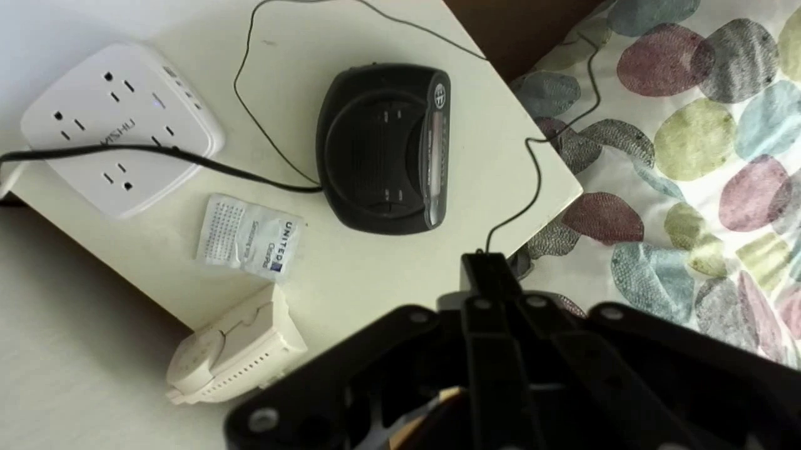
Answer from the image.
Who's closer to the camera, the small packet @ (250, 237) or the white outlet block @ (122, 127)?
The white outlet block.
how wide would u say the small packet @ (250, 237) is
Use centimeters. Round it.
Looks like 8cm.
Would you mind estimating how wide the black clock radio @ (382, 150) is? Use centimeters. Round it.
I'd say 11cm.
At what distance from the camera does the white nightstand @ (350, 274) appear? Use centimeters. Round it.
Estimated at 42cm.
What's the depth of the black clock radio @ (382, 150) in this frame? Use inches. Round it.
The depth is 14in.
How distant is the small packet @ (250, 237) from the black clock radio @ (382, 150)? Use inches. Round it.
It comes to 5in.
